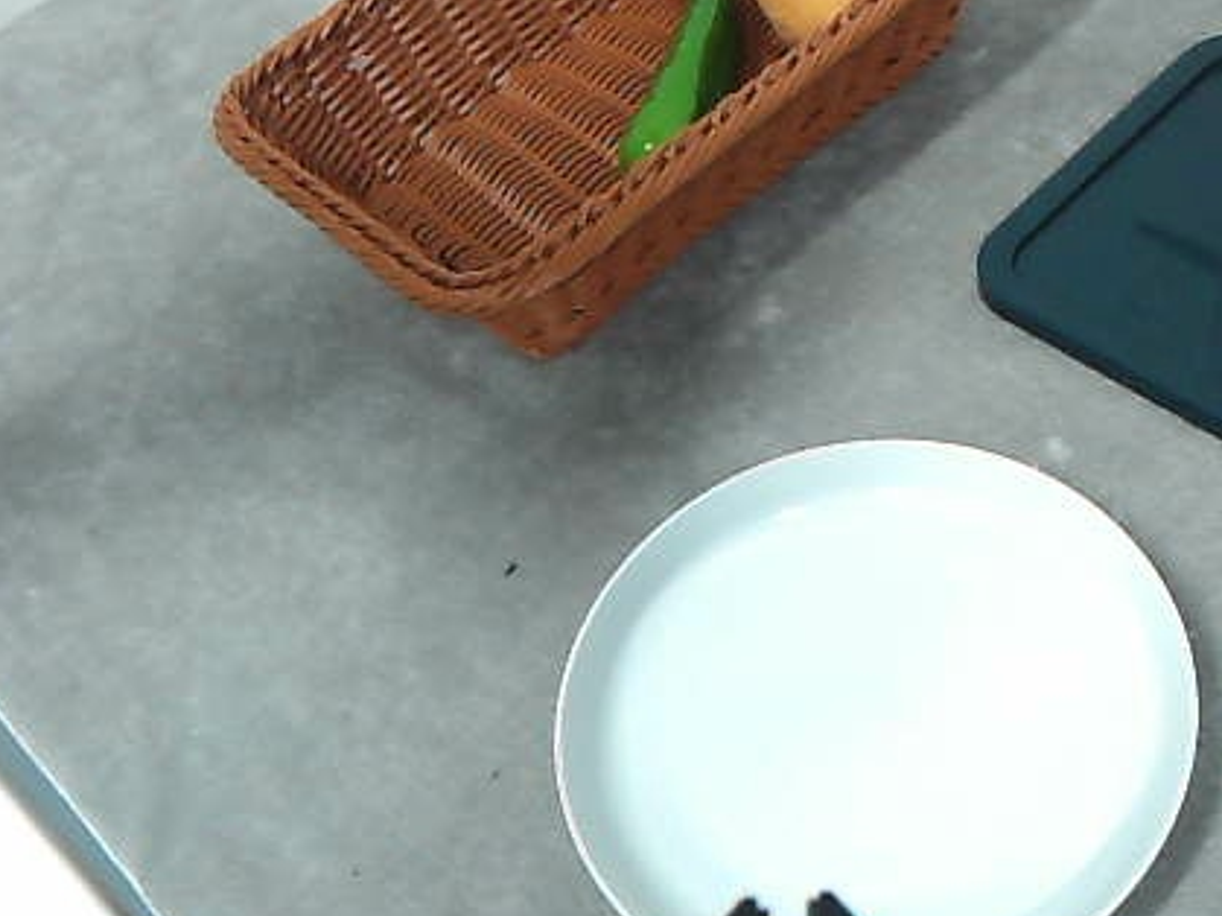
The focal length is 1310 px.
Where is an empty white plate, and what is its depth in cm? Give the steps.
Pixel: (876, 713)
Endpoints: (555, 724), (1197, 724)
Apparent size = 1197 − 555 = 642 px
Physical size ≈ 18.5 cm
Depth = focal length × physical size / apparent size = 1310 × 18.5 / 642 = 37.7 cm
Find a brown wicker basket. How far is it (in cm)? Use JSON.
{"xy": [529, 132], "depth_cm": 55.7}
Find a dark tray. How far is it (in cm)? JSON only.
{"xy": [1168, 264], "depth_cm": 46.3}
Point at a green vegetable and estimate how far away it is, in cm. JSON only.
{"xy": [689, 62], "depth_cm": 51.6}
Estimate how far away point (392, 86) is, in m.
0.55
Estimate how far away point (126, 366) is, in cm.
53.9
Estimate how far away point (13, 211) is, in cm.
60.7
